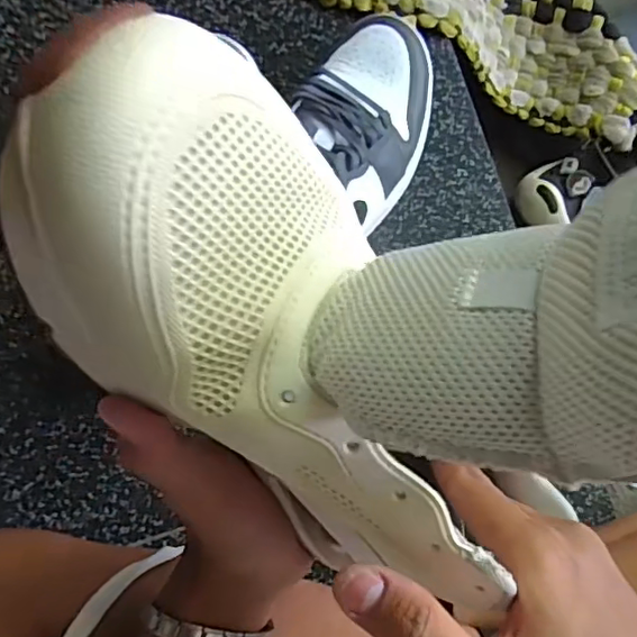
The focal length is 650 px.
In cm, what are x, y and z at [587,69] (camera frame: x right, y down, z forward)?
(28.7, -25.7, 65.9)

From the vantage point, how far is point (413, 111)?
54.3cm

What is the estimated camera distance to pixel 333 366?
7.39 inches

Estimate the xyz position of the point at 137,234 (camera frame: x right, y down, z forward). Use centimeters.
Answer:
(-3.9, -1.8, 16.6)

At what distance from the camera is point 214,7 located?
0.618 m

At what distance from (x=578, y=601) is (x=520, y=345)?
110 mm

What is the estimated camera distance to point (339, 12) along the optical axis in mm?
607

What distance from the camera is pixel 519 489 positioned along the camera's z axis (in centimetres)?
30.2

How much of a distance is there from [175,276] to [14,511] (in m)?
0.429

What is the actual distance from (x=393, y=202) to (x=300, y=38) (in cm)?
17.5

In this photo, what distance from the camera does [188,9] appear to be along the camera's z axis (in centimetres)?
62.3

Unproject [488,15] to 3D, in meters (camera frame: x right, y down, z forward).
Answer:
(0.182, -0.305, 0.668)

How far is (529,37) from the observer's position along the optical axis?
2.244 ft

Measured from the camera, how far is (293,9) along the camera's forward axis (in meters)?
0.611

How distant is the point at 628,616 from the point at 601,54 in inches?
24.36

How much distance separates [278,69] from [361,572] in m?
0.501

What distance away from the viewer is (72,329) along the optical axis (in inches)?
7.96
